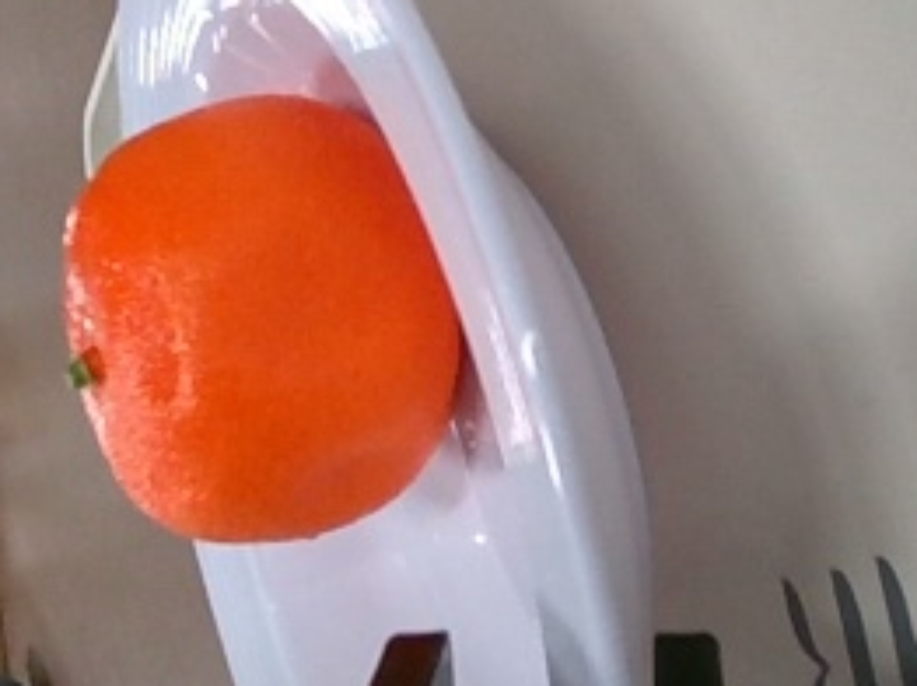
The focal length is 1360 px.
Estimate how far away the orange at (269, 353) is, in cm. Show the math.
Physical size ≈ 6.7 cm
Endpoints: (178, 120), (336, 525)
Size in pixels = sqrt((336 - 178)^2 + (525 - 120)^2) = 435 px
Depth = focal length * physical size / size in pixels = 1360 * 6.7 / 435 = 20.9 cm
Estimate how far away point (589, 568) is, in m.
0.144
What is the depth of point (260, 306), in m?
0.195
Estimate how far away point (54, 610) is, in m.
0.743
